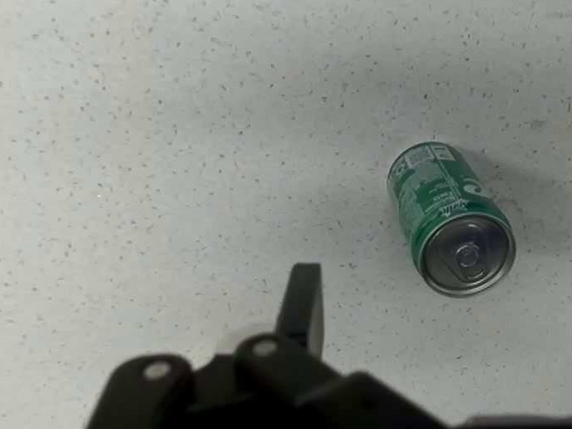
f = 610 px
The estimated width of the can is 5.1 centimetres.
